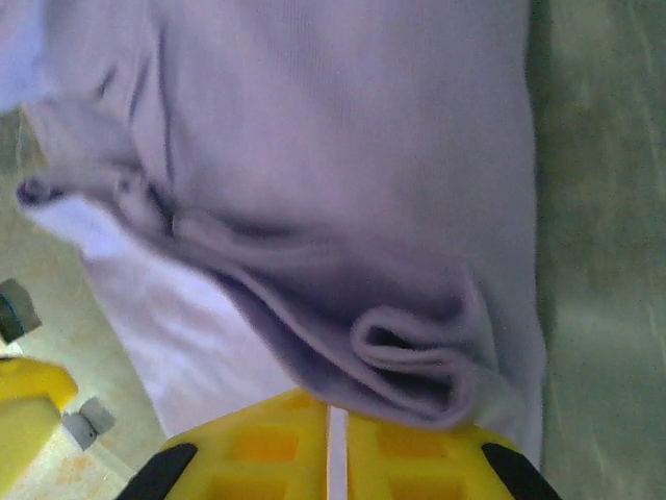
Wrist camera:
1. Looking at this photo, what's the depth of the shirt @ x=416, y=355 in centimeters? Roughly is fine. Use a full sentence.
Measured from the camera, the shirt @ x=416, y=355 is 8cm away.
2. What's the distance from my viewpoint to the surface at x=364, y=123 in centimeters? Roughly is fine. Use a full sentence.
The surface at x=364, y=123 sits 8cm from the camera.
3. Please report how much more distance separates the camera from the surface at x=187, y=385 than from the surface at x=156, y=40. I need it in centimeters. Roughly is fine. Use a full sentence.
Subtracting the depth of the surface at x=156, y=40 from that of the surface at x=187, y=385 gives 10cm.
